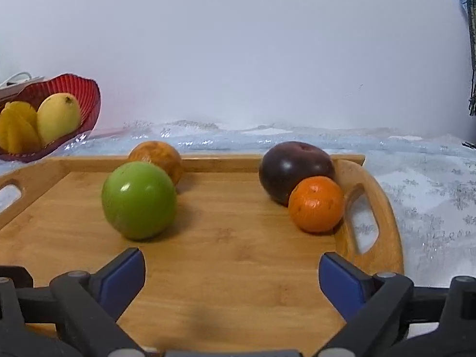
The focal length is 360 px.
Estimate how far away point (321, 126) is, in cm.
69.2
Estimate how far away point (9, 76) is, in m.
0.781
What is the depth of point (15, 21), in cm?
72.5
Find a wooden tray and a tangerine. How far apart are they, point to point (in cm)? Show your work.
Wooden tray: at (233, 270), depth ≈ 23.0 cm
Tangerine: at (316, 202), depth ≈ 24.9 cm
Gap across the image ≈ 7.2 cm
Depth gap = 24.9 − 23.0 = 1.9 cm
Distance = √(gap across the image² + depth gap²) = √(7.2² + 1.9²) = 7.4 cm
